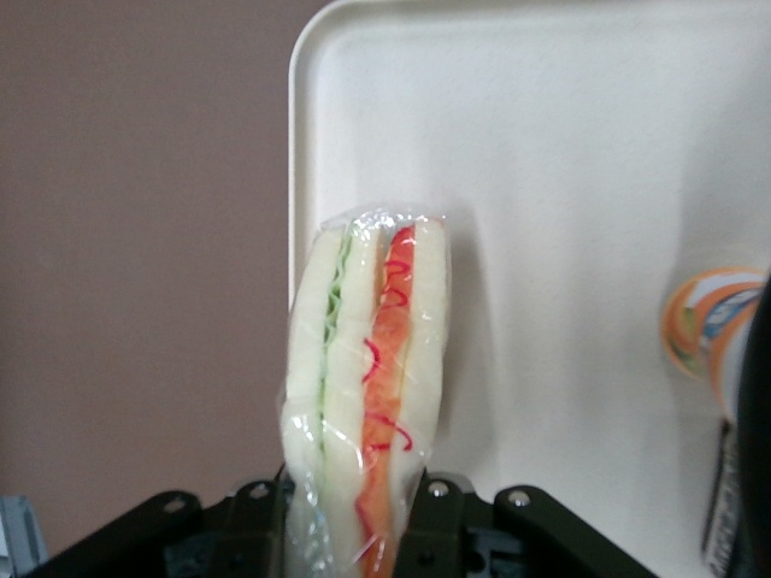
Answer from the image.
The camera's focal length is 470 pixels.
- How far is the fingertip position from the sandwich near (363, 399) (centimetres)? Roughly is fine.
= 4
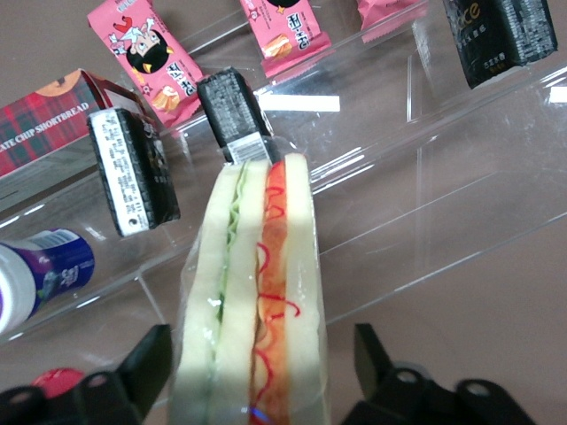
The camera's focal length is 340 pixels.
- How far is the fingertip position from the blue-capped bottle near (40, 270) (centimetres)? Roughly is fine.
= 15
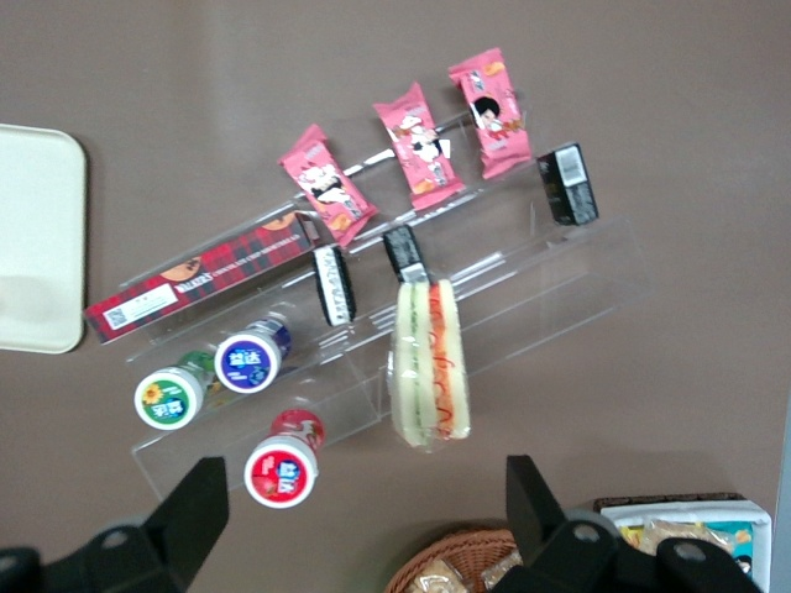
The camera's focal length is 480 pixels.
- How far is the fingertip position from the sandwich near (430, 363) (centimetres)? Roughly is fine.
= 23
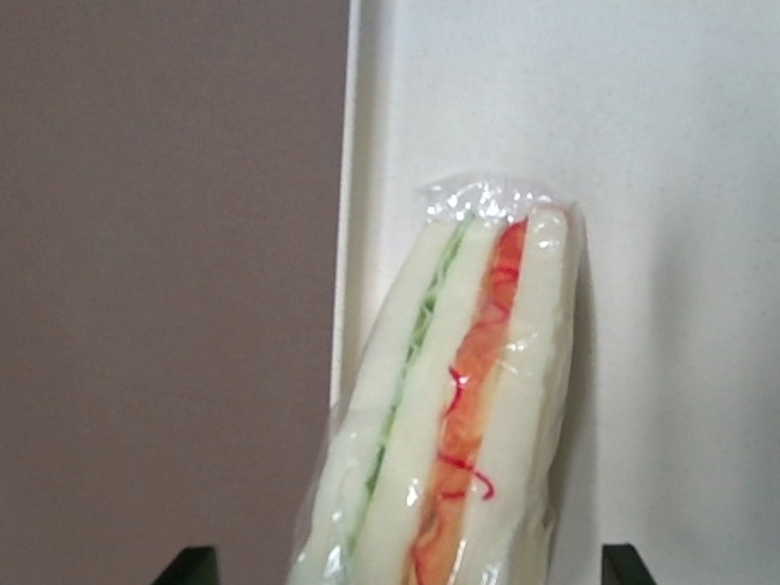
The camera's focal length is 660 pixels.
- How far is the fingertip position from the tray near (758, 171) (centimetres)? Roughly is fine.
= 13
